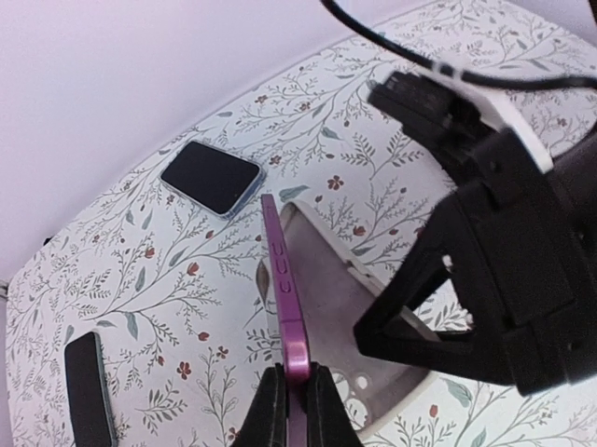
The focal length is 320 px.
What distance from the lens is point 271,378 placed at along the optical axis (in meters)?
0.083

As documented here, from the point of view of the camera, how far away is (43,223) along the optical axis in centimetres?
45.0

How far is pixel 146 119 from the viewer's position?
17.07 inches

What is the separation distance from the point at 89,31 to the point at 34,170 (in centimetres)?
23.7

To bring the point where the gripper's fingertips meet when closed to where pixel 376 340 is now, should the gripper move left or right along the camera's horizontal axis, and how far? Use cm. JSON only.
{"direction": "right", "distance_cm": 3.4}

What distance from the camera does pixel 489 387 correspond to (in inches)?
7.19

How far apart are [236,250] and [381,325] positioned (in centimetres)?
20.9

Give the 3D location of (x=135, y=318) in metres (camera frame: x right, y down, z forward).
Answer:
(-0.177, 0.110, 0.311)

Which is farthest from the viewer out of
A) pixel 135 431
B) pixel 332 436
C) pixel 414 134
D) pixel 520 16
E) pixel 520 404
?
pixel 520 16

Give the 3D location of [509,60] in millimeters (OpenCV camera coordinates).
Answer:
(290, -215, 327)

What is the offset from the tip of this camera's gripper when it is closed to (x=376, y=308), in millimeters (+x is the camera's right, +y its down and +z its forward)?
(34, -14, 36)

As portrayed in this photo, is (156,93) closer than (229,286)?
No

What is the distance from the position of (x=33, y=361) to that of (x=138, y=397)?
0.809ft

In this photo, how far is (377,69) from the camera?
1.269 ft

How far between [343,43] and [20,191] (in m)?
0.579

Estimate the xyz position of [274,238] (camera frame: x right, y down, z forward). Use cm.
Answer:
(-0.9, 0.8, 13.7)

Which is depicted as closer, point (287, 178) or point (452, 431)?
point (452, 431)

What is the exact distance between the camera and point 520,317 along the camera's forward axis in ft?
0.194

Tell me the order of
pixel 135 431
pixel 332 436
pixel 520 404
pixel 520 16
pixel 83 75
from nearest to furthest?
pixel 332 436, pixel 520 404, pixel 135 431, pixel 83 75, pixel 520 16

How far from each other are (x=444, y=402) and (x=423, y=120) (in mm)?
198

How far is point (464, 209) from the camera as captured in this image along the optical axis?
9.1cm

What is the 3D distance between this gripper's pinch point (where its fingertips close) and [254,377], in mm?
175

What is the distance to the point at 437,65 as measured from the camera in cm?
10.6

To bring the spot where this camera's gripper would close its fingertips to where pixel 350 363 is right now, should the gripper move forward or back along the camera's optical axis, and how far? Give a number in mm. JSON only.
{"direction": "forward", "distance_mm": 48}

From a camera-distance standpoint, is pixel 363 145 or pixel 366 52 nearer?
pixel 363 145

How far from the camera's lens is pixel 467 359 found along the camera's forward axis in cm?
8.7

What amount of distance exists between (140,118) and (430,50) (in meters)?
0.436
